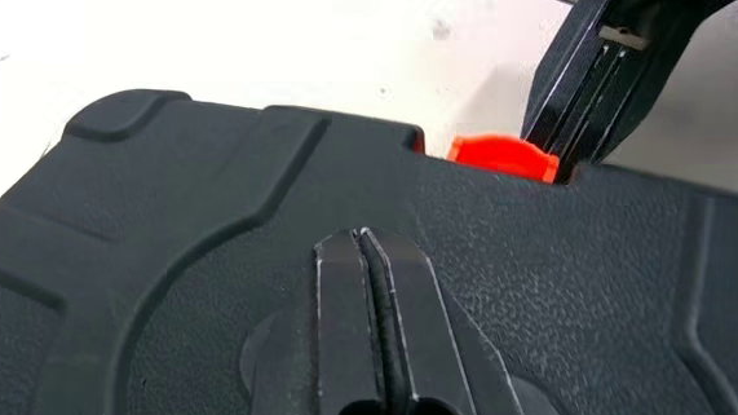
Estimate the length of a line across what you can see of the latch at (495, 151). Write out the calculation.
True size ≈ 2.7 cm
Edge pixels: (453, 143), (558, 165)
Size in pixels = √((558 - 453)² + (165 - 143)²) = 107 px
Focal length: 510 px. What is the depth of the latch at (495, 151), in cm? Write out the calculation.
Distance = focal length × true size / size in pixels = 510 × 2.7 / 107 = 12.9 cm
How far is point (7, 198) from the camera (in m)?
0.152
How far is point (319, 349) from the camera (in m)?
0.062
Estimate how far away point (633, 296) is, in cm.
9.8
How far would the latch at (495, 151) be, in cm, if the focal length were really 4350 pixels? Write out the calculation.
Distance = focal length × true size / size in pixels = 4350 × 2.7 / 107 = 109.8 cm
